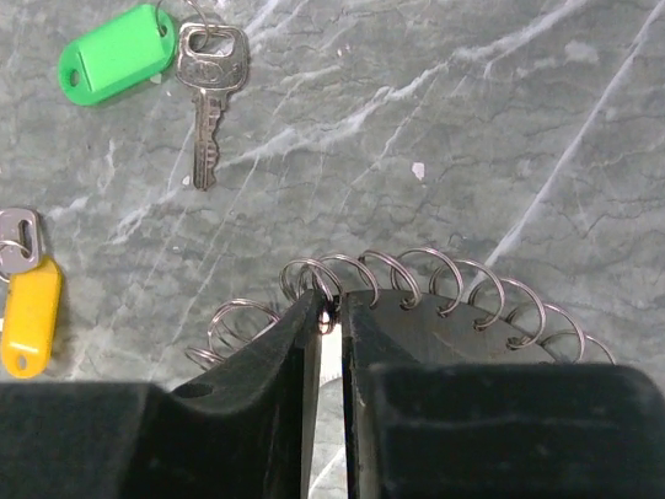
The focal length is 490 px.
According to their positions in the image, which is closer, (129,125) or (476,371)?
(476,371)

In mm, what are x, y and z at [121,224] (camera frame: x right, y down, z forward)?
(-77, -9, 178)

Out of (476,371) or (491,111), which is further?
(491,111)

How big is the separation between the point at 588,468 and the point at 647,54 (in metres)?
0.134

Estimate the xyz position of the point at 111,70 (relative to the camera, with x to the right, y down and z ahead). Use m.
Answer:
(-0.074, -0.060, 0.162)

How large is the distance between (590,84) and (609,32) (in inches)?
0.55

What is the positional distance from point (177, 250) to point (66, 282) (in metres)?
0.051

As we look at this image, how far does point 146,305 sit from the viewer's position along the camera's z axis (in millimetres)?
181

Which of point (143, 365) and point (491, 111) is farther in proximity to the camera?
point (143, 365)

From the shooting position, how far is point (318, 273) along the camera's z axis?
0.526 ft

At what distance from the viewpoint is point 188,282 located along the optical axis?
0.573 feet

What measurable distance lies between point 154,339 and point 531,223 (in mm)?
139

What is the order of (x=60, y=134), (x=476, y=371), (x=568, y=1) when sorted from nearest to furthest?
(x=476, y=371) → (x=568, y=1) → (x=60, y=134)

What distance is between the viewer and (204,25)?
0.155 metres

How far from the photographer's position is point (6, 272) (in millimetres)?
190

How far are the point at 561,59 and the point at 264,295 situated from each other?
4.60 inches

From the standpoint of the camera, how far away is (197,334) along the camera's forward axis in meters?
0.178

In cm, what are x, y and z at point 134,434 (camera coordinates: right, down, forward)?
(-1.3, 1.2, 3.2)

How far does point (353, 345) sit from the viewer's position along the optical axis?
0.322ft

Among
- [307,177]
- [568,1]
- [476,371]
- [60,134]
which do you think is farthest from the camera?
[60,134]

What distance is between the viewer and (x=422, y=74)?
141 millimetres

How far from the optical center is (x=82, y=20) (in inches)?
6.55

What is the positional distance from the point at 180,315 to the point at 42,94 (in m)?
0.094
